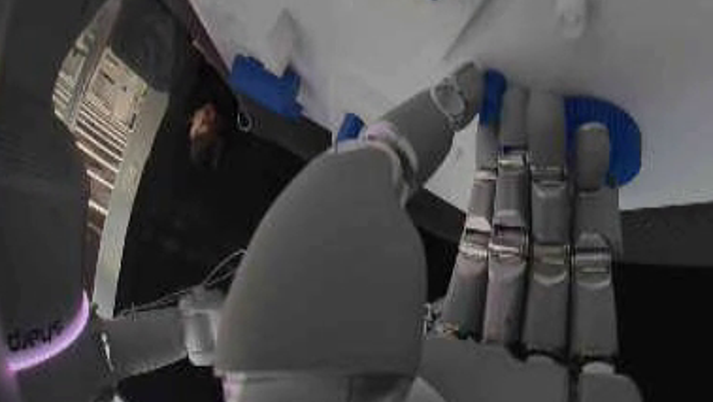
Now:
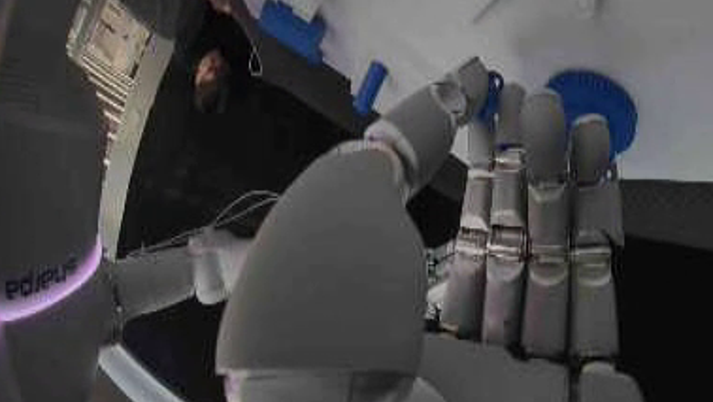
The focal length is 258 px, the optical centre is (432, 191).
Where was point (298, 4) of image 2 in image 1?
[268, 59]
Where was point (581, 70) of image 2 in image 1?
[577, 96]
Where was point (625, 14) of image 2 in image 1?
[620, 23]
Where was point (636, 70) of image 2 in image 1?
[637, 89]
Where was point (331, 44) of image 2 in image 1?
[307, 97]
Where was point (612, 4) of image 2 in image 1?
[603, 14]
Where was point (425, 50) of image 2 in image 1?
[398, 96]
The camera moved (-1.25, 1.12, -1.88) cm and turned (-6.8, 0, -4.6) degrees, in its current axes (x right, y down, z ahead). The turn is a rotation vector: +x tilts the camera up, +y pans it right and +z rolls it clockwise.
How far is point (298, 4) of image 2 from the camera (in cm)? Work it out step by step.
Same point in image 1: (268, 59)
Lens distortion: too large to triangulate
Depth by eye: about 17.3 cm
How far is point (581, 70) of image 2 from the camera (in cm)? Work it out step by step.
Same point in image 1: (577, 96)
Lens distortion: too large to triangulate
Depth by eye: about 12.4 cm
